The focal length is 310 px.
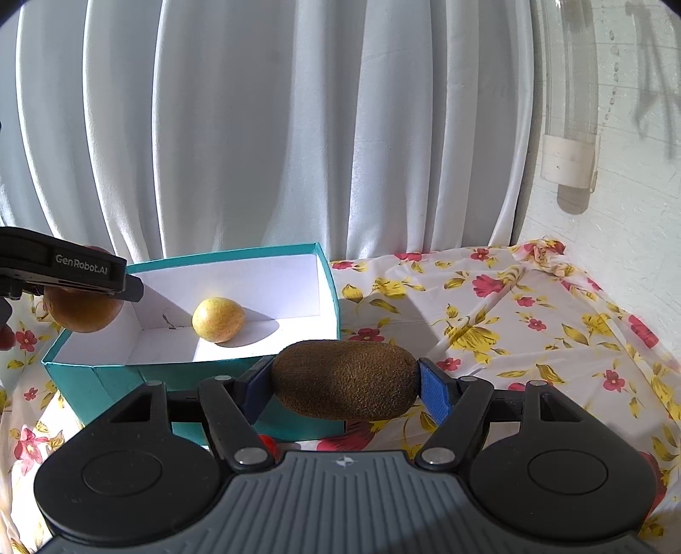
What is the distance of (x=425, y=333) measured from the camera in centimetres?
40.7

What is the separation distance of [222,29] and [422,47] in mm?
328

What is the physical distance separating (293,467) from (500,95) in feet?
2.259

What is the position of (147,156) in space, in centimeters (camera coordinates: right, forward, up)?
(-33.7, 43.5, 22.2)

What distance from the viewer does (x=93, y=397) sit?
0.209 meters

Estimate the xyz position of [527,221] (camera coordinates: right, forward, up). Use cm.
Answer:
(40.9, 61.7, 14.6)

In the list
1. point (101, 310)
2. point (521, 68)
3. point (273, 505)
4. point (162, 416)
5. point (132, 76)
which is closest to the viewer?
point (273, 505)

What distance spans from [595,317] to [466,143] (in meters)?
0.389

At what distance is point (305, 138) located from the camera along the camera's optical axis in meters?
0.486

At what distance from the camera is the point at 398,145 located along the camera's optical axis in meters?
0.504

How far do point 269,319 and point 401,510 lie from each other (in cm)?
41.2

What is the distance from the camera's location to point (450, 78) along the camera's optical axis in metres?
0.447

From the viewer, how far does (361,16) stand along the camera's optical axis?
0.387m

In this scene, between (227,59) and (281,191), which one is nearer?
(227,59)

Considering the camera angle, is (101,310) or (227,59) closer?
(101,310)

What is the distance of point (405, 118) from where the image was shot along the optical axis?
47.9 cm

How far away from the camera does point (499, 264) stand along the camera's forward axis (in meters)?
0.568

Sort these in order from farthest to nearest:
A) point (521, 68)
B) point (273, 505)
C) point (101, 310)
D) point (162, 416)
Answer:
point (521, 68) > point (101, 310) > point (162, 416) > point (273, 505)

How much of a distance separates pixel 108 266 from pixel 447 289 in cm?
47.3

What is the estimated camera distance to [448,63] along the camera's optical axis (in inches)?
17.04

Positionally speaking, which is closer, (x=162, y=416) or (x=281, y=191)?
(x=162, y=416)

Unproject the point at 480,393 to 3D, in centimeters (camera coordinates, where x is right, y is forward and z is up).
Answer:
(4.0, 8.4, -3.1)

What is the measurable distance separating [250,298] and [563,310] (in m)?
0.490
